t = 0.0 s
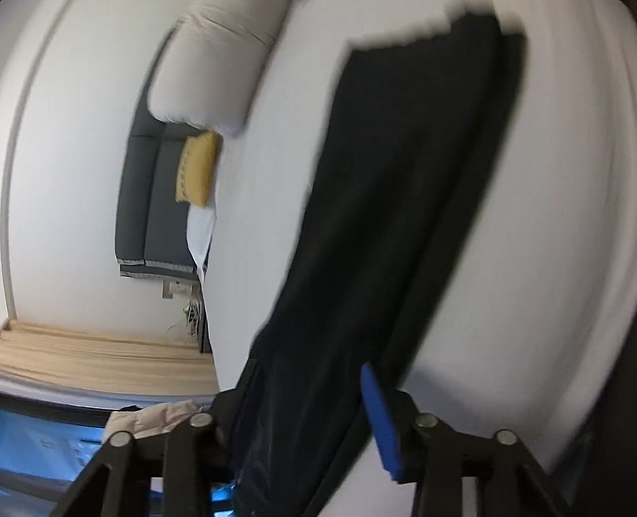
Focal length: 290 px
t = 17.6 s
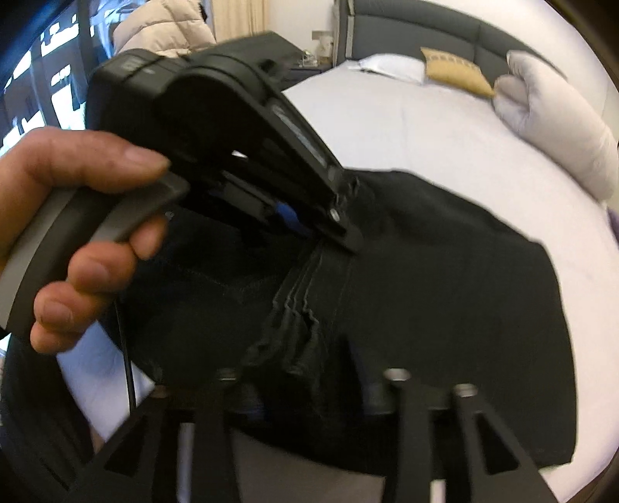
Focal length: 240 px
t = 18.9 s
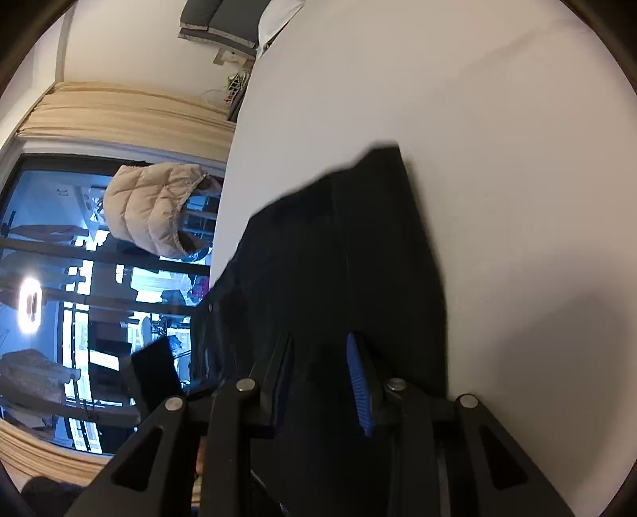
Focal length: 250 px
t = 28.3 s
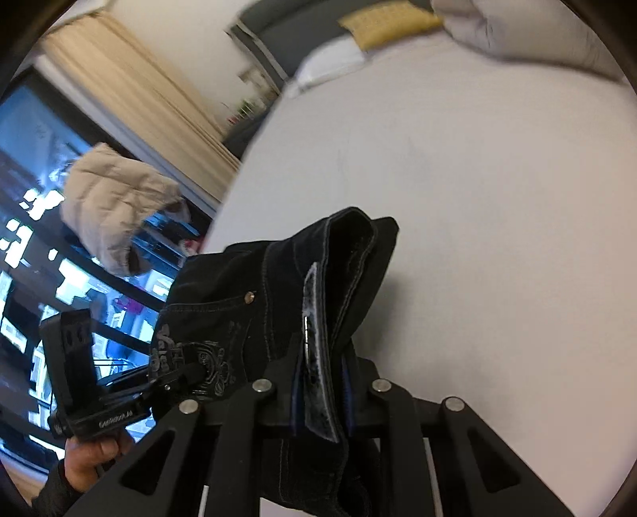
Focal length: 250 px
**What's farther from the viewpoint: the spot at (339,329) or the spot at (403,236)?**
That's the spot at (403,236).

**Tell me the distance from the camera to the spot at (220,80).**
Maybe 47.5 inches.

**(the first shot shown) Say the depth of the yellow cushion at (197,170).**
Looks like 51.3 inches.

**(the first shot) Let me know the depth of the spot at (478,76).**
Looks like 4.9 inches.

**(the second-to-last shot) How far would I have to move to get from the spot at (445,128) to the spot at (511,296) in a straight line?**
Looks like 3.5 inches.

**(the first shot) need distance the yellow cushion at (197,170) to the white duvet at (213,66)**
approx 26.6 inches

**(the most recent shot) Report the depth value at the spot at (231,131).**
It's about 54.7 inches away.

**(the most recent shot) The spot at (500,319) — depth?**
Its depth is about 5.7 inches.

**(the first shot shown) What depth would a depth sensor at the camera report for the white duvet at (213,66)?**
Somewhere near 28.0 inches.

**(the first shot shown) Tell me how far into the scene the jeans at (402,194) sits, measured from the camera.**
Roughly 7.0 inches.

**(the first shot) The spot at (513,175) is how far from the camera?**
It's 4.5 inches away.

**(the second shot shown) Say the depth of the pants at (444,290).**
Around 6.0 inches.

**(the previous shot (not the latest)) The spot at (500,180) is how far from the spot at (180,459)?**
Roughly 5.9 inches.

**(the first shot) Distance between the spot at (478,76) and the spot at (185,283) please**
Somewhere around 84.2 inches.

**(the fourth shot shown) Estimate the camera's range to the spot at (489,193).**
Somewhere near 7.8 inches.

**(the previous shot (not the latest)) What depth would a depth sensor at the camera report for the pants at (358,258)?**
Roughly 5.0 inches from the viewpoint.

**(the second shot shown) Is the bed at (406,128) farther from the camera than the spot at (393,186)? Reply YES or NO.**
YES.

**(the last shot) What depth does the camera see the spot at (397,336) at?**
It's 7.3 inches away.

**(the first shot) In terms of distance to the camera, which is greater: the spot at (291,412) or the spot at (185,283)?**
the spot at (185,283)

